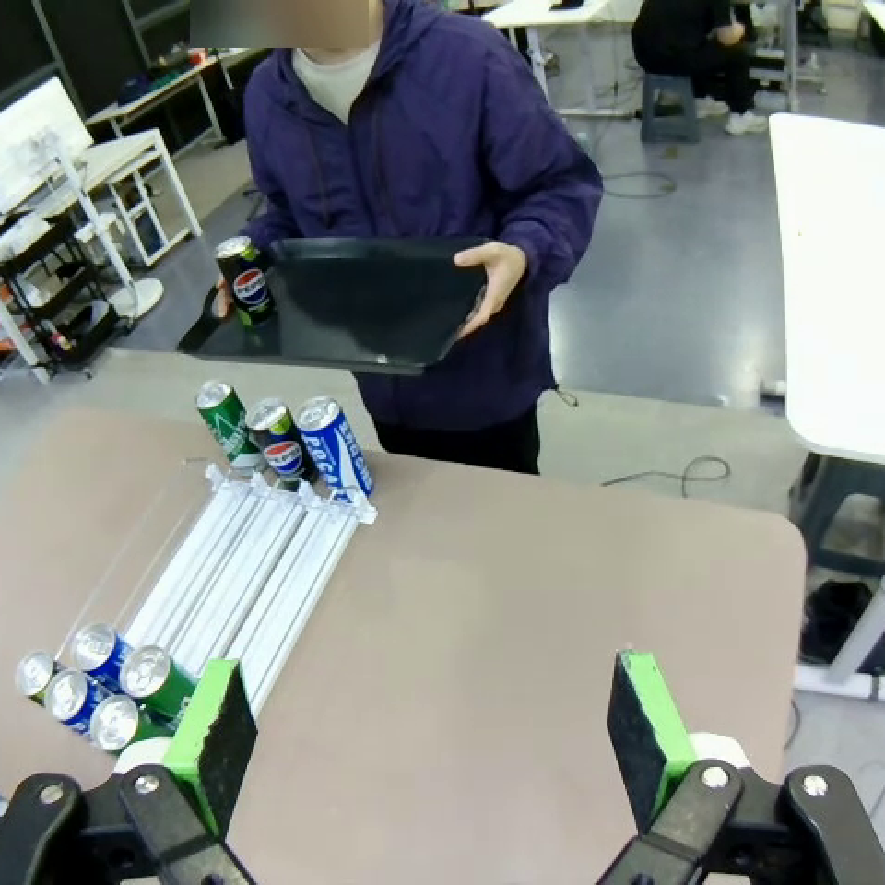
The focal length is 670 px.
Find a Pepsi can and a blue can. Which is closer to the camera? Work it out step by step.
Pepsi can: at (72, 692), depth ≈ 50.8 cm
Blue can: at (323, 424), depth ≈ 69.4 cm
Comparison: 50.8 < 69.4
Closer: Pepsi can
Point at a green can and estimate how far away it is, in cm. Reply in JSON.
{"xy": [220, 406], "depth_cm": 76.5}
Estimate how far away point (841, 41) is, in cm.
427.5
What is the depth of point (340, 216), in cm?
81.2
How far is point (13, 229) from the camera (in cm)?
256.2
